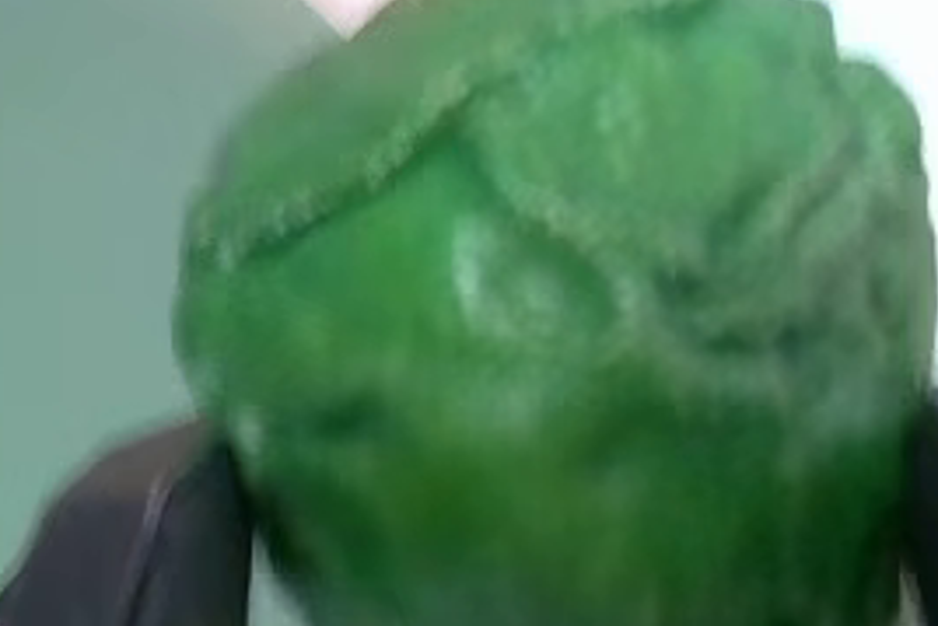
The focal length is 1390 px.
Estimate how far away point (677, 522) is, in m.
0.080
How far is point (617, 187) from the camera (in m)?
0.079
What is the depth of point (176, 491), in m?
0.081
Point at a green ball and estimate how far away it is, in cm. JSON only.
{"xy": [558, 323], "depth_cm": 7.7}
